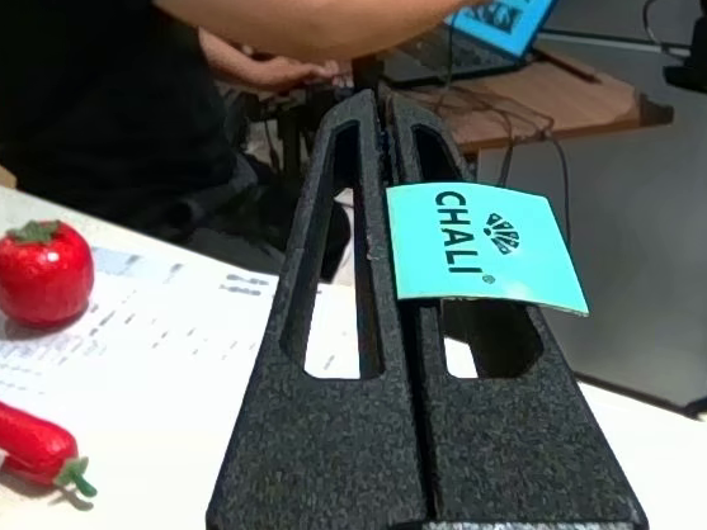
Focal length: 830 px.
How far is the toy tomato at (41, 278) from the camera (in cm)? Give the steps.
True size ≈ 7.7 cm
Edges: (41, 222), (41, 327)
Size in pixels = 327 - 222 = 105 px
Distance = focal length * true size / size in pixels = 830 * 7.7 / 105 = 60.9 cm
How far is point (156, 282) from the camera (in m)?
0.670
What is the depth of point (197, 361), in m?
0.569
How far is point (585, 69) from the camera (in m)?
1.342
